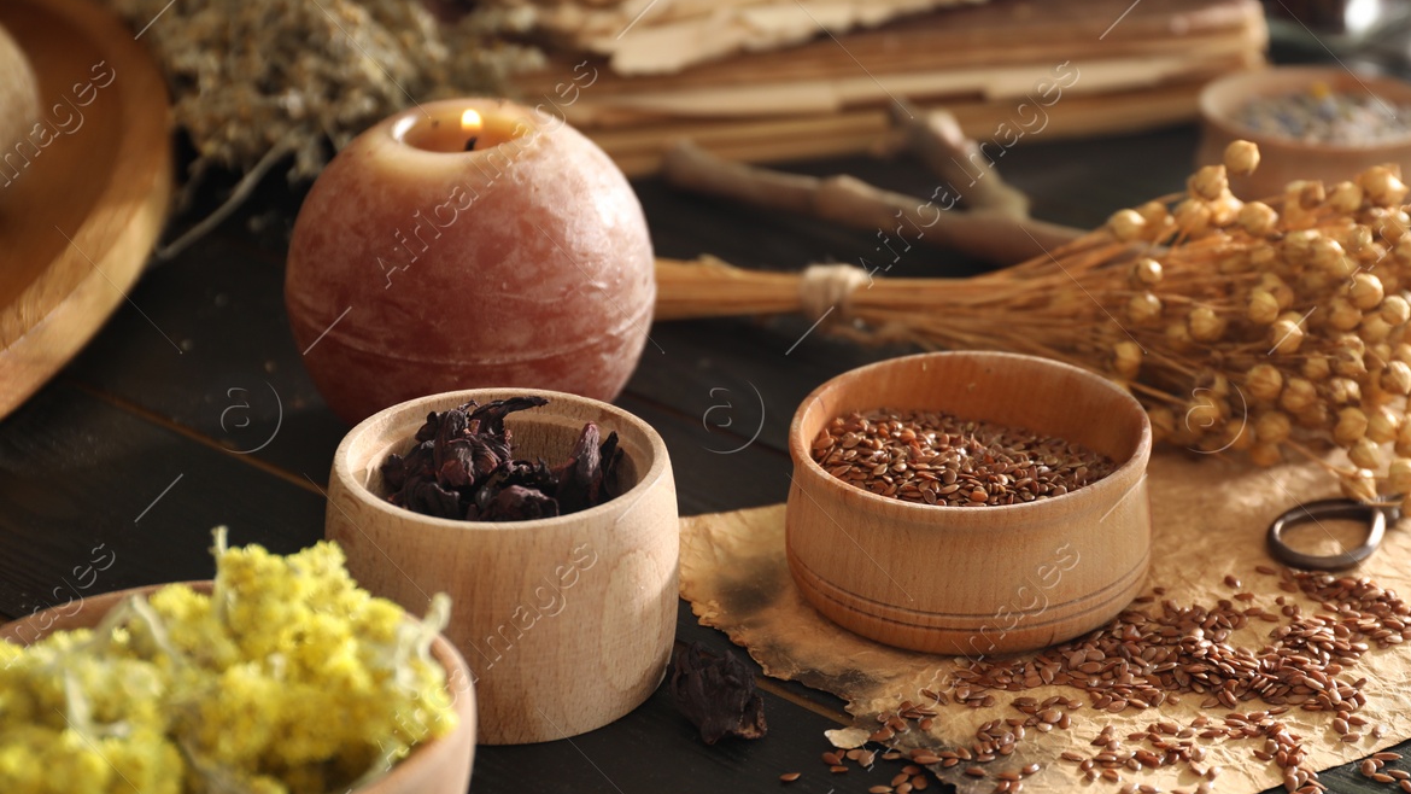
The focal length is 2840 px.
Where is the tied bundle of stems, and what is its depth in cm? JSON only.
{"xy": [1215, 319], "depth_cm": 63.5}
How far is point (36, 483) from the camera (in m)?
0.622
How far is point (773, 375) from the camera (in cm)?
68.8
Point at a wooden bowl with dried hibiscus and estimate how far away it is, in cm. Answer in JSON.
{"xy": [521, 546], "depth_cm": 53.5}
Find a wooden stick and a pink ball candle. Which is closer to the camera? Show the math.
Wooden stick: at (865, 206), depth ≈ 74.8 cm
Pink ball candle: at (469, 262), depth ≈ 61.0 cm
Compare the depths: 61.0 < 74.8
Closer: pink ball candle
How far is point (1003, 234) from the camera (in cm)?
72.5
